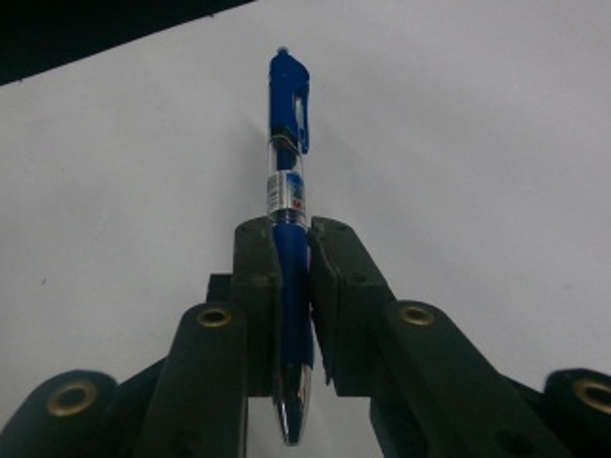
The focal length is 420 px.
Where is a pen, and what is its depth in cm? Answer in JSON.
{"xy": [289, 145], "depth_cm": 13.6}
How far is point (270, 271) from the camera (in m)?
0.08
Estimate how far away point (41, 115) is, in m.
0.22
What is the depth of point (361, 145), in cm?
18.7
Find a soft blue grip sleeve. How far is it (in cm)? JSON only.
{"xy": [289, 233], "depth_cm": 9.9}
